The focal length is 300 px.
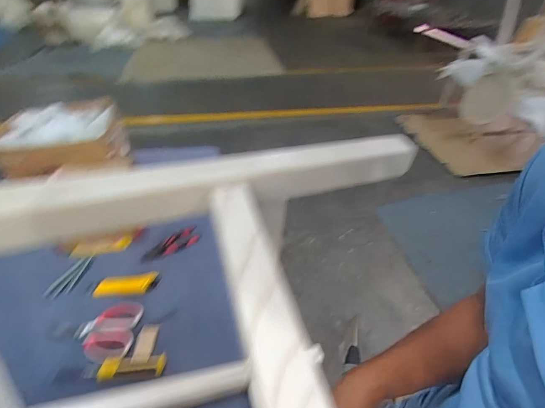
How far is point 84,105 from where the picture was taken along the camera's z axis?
3.630ft

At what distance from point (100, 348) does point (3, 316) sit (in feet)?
0.758

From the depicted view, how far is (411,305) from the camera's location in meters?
1.529

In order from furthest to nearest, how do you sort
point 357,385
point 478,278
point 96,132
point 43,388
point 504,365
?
point 478,278, point 96,132, point 43,388, point 357,385, point 504,365

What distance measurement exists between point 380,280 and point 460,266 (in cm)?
53.2

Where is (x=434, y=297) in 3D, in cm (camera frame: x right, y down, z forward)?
(83.8, 48.7, 158.1)

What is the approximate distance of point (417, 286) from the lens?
1.637 m

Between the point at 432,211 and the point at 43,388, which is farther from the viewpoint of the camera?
the point at 432,211

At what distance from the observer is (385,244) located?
6.006 ft

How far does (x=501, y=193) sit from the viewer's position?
2.190 m

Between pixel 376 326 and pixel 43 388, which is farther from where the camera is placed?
pixel 376 326

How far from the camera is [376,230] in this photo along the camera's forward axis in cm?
187.1

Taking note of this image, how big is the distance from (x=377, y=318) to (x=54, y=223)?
1.505 m

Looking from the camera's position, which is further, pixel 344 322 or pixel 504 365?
pixel 344 322

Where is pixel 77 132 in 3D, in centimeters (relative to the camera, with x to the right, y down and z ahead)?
(-63.4, -23.3, 96.6)

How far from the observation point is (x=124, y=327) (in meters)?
0.639

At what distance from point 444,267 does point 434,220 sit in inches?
13.25

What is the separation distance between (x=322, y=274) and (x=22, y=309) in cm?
125.7

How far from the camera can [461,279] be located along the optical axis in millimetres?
1695

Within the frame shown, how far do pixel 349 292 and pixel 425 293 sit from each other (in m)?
0.409

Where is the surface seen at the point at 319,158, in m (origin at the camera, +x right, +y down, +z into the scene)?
(0.043, -0.042, 0.279)

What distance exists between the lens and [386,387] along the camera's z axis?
358mm

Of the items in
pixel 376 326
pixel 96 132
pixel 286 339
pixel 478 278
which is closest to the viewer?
pixel 286 339
